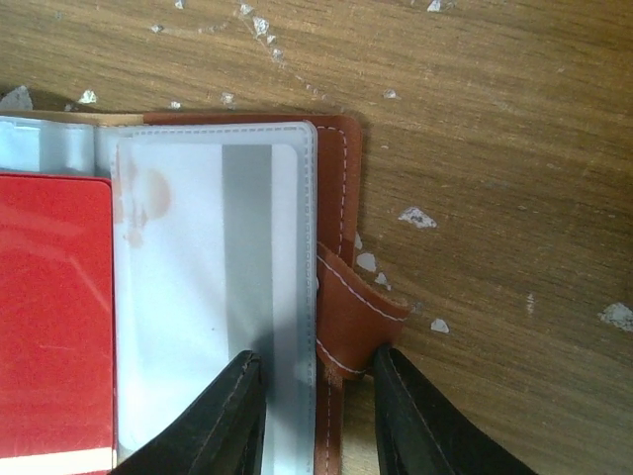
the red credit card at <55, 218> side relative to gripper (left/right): left
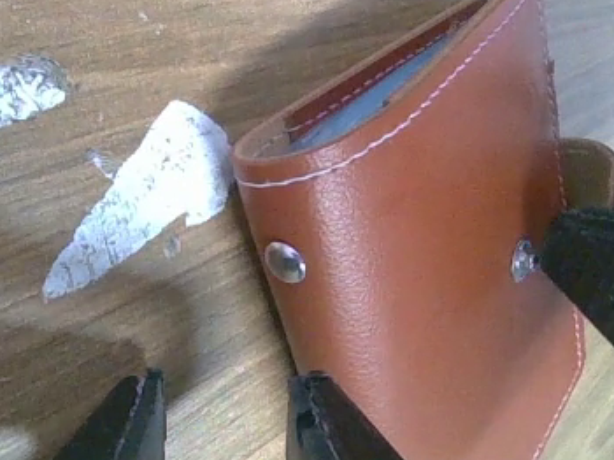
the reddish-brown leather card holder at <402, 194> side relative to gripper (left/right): right
